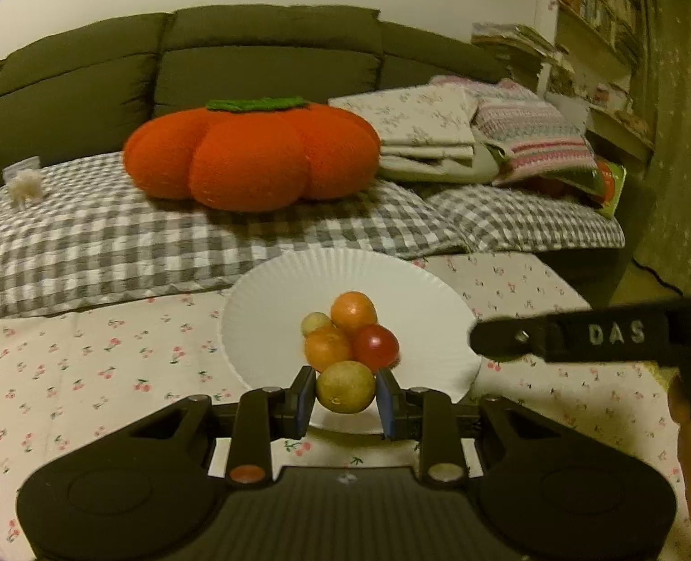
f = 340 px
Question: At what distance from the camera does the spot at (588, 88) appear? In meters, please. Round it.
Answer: Roughly 1.33m.

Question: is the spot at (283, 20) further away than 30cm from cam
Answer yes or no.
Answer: yes

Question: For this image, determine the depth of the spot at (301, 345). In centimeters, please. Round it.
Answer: Estimated at 27cm.

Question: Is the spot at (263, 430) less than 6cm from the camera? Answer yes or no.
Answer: no

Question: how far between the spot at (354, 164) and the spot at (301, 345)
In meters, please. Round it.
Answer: Approximately 0.22m.

